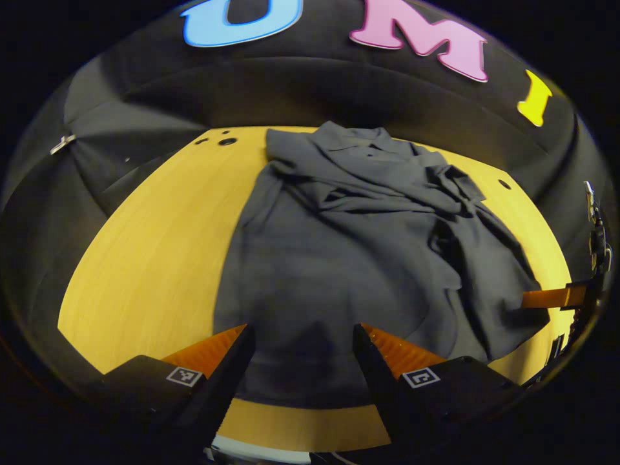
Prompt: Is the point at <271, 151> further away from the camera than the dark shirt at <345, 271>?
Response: yes

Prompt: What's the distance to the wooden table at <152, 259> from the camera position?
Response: The depth of the wooden table at <152, 259> is 21.5 cm.

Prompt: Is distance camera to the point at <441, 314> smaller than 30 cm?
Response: yes

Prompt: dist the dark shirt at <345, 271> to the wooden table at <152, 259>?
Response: The wooden table at <152, 259> lies at a distance from the dark shirt at <345, 271> of about 24.7 cm.

